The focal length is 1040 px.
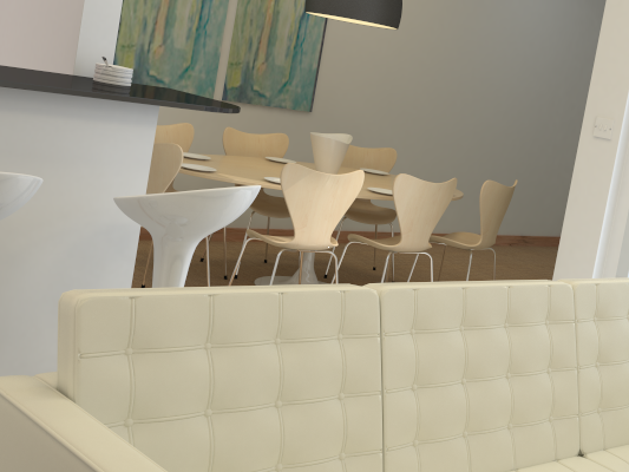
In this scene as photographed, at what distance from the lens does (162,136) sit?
649cm

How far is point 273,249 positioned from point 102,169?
428cm

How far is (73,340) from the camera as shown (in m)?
2.03

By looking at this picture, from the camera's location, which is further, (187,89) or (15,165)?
(187,89)

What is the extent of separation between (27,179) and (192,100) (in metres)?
1.07

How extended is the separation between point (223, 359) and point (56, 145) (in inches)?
58.5

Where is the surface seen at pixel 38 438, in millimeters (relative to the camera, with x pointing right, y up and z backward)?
(-470, -345, -1883)

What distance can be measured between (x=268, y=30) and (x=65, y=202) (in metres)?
4.34

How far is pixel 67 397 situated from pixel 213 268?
484 cm

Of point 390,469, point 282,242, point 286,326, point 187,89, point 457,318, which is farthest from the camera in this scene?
point 187,89

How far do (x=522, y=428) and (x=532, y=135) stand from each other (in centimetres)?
728

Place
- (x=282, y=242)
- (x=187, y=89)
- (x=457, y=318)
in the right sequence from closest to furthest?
(x=457, y=318)
(x=282, y=242)
(x=187, y=89)

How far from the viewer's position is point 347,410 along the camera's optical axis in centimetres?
245

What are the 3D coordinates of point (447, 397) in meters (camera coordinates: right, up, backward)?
(0.34, -0.41, -2.66)

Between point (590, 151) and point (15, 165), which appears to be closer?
point (15, 165)

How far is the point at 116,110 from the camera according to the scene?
356 cm

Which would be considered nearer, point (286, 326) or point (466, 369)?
point (286, 326)

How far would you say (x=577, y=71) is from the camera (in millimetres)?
10015

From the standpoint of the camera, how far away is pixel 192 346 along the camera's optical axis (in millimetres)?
2188

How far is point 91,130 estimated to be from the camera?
352cm

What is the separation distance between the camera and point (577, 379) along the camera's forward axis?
3015mm

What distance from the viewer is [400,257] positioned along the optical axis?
834 cm

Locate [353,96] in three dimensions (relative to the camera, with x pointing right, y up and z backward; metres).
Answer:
(0.31, 1.12, -8.29)
